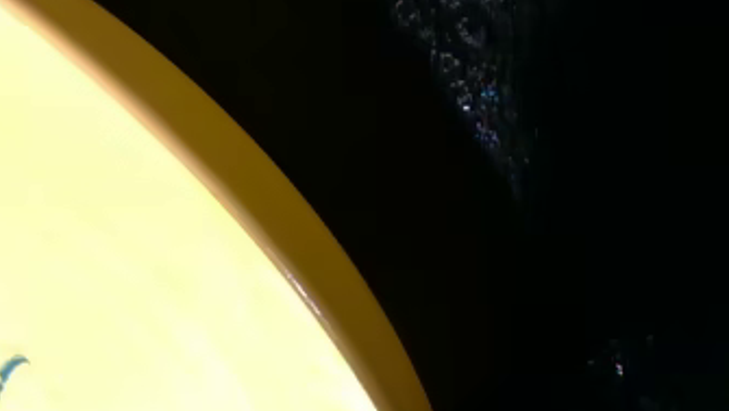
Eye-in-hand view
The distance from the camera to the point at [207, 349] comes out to 0.10 m.
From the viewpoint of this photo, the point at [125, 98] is 0.08 m away.
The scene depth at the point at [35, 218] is 0.10 m.
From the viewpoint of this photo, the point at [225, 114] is 0.09 m away.
